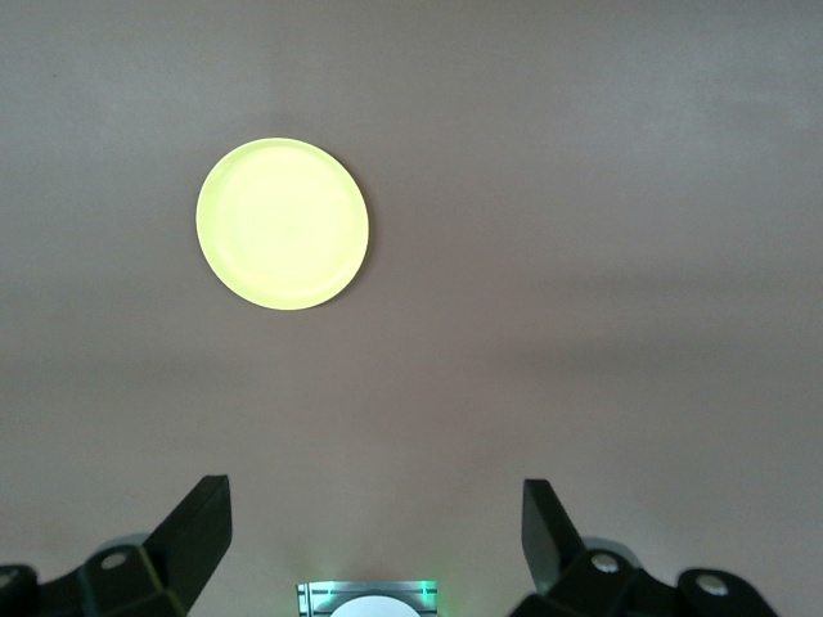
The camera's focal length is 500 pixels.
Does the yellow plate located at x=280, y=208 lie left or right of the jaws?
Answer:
My answer: left.
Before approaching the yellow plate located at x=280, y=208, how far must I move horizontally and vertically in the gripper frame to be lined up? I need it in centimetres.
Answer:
Shift 13.2 cm to the left and 12.6 cm up.
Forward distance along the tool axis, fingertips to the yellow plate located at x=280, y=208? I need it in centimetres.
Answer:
The yellow plate located at x=280, y=208: 40.0 cm.
